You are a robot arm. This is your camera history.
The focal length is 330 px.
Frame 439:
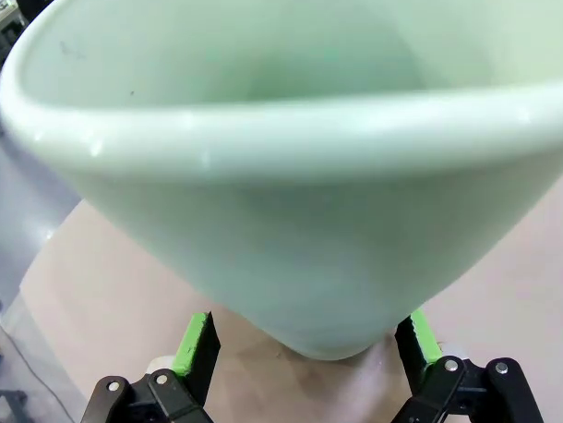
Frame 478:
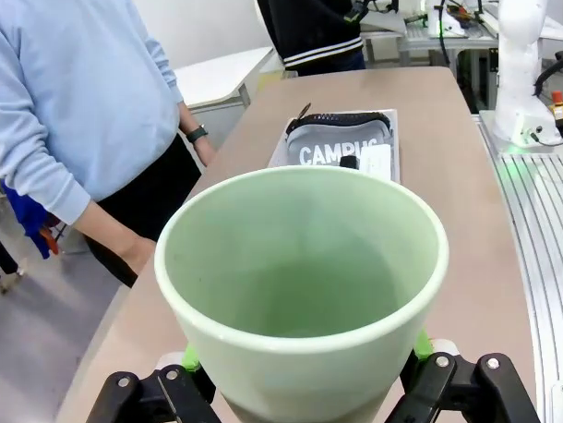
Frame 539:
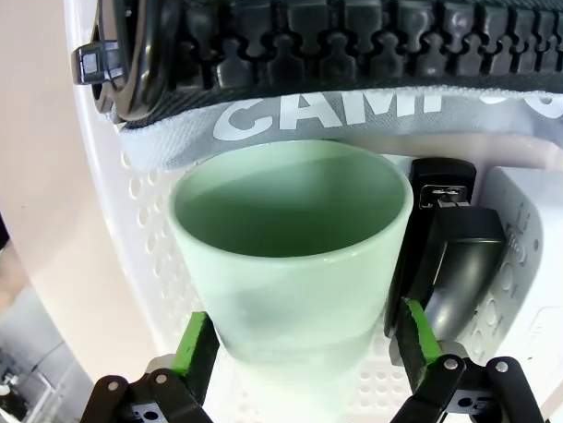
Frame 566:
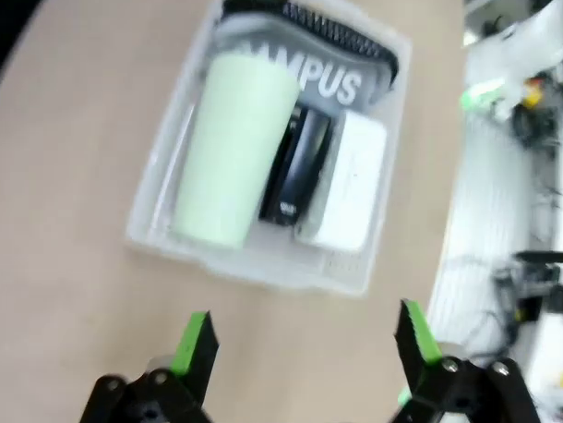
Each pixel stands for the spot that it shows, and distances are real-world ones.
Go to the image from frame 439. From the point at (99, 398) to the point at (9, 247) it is 1859 millimetres.
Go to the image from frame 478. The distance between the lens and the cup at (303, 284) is 149 millimetres.
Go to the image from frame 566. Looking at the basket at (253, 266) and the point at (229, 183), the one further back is the basket at (253, 266).
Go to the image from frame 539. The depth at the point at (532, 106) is 111 millimetres.
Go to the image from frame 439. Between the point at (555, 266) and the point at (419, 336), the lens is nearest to the point at (419, 336).
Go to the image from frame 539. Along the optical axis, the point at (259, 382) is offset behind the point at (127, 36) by 63 millimetres.
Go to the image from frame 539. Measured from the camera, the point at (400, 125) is 129 millimetres away.
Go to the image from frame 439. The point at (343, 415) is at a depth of 133 millimetres.
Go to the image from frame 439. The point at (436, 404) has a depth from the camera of 75 millimetres.
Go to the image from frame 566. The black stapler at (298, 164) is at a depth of 319 millimetres.
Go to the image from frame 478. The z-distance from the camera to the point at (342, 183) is 123 millimetres.
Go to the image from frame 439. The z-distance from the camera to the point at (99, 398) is 80 millimetres.
